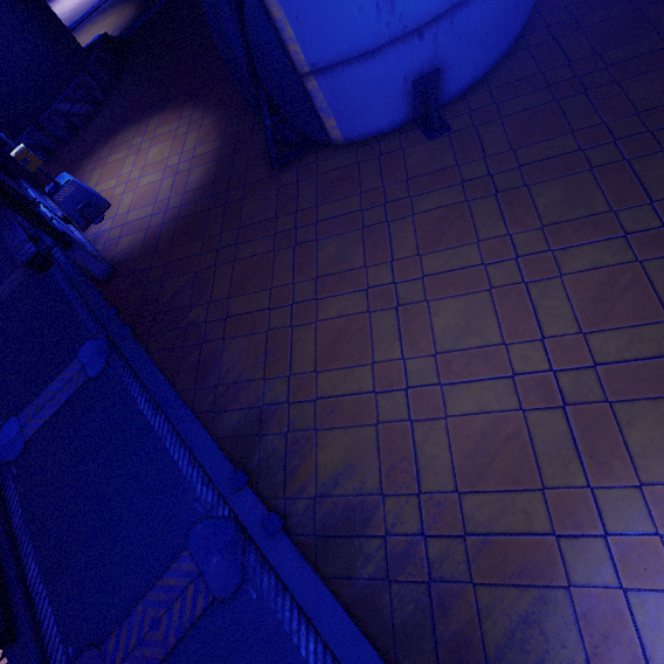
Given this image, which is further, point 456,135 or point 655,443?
point 456,135

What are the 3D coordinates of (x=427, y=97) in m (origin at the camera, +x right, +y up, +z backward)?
(1.72, 4.26, -6.90)

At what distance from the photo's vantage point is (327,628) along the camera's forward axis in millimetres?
4117

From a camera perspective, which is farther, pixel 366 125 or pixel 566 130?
pixel 366 125

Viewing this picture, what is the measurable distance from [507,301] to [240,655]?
560 centimetres

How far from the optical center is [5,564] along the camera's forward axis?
5867mm

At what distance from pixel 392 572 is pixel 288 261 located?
201 inches

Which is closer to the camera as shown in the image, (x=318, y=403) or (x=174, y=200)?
(x=318, y=403)

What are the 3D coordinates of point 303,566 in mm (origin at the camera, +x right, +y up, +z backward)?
(-353, -2831, -4480)

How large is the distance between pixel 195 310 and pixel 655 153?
25.5 ft

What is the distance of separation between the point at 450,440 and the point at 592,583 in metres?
1.81

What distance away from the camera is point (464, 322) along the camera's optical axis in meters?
5.30

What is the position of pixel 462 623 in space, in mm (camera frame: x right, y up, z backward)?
(1318, -2965, -3813)

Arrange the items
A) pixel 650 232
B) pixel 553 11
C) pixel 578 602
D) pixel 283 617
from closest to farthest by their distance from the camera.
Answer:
pixel 578 602, pixel 283 617, pixel 650 232, pixel 553 11

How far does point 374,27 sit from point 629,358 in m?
5.89

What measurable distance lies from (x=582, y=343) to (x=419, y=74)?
5206 millimetres

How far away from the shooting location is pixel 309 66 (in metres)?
6.34

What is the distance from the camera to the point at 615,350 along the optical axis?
4530 mm

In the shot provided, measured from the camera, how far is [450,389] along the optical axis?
16.2ft

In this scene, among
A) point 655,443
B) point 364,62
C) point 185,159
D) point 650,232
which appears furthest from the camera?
point 185,159

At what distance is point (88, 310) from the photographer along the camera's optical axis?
27.9ft

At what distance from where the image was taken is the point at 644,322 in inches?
180

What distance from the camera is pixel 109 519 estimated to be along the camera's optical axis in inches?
228
